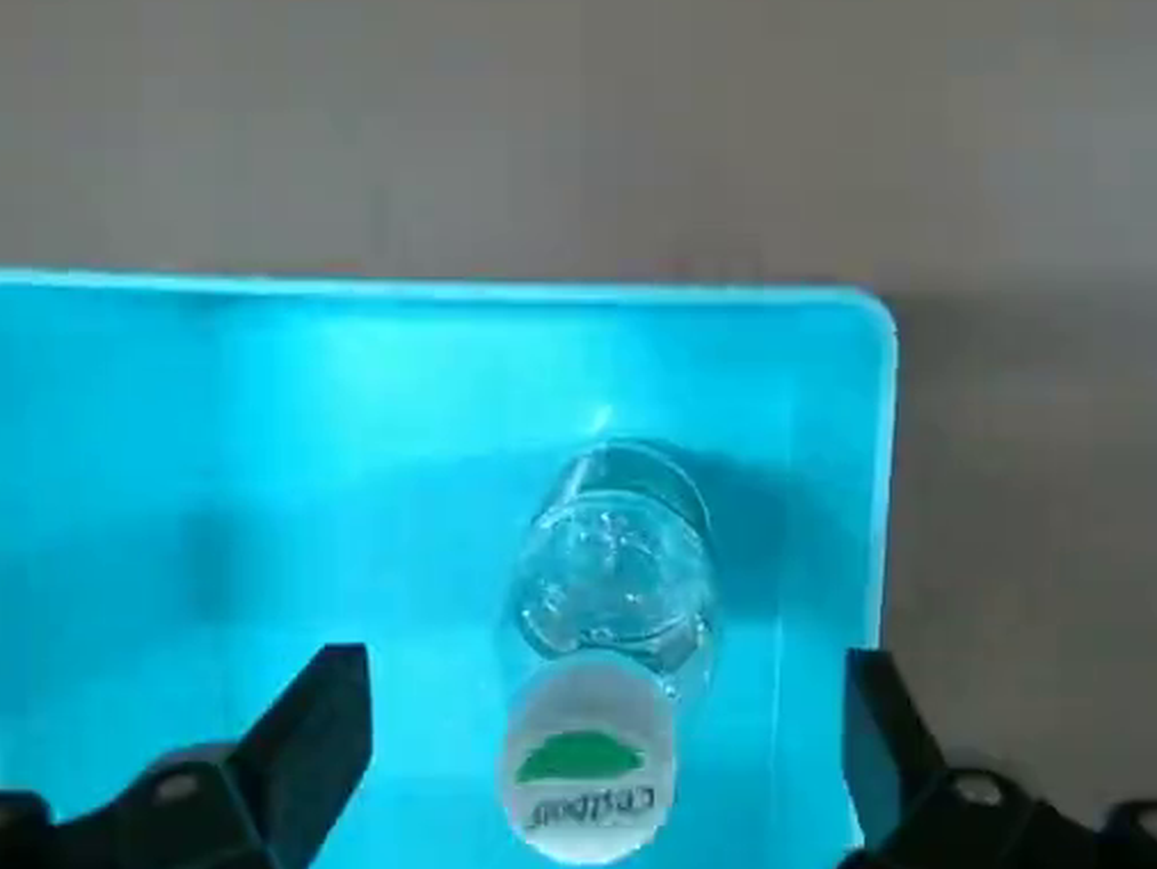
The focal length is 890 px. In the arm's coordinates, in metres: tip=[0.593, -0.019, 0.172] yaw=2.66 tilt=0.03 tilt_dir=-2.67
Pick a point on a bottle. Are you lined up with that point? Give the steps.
Bottle: at (609, 586)
Going straight down, the gripper lands at: (611, 667)
Offset right in the picture ~ -0.003 m
Offset up in the picture ~ -0.001 m
Picture right, in the arm's axes = (cos(yaw), sin(yaw)) = (cos(2.66), sin(2.66)) = (-0.886, 0.463)
Picture up, in the arm's axes = (-sin(yaw), cos(yaw)) = (-0.463, -0.886)
Move = offset right * picture right + offset up * picture up = -0.003 * (-0.886, 0.463) + (-0.001) * (-0.463, -0.886) = (0.003, -0.001) m
Goal = tip + move = (0.593, -0.019) + (0.003, -0.001) = (0.596, -0.020) m
Distance to move = sqrt(0.003**2 + (-0.001)**2) = 0.003 m
Lined up (within 0.02 m)? 0.003 < 0.02, so yes
